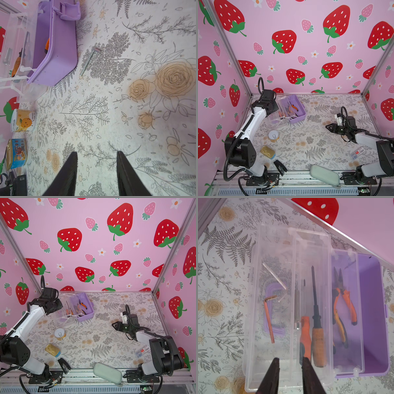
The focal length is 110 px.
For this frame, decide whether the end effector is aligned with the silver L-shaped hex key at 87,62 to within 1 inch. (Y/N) N.
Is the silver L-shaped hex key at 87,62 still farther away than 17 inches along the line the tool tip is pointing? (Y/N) N.
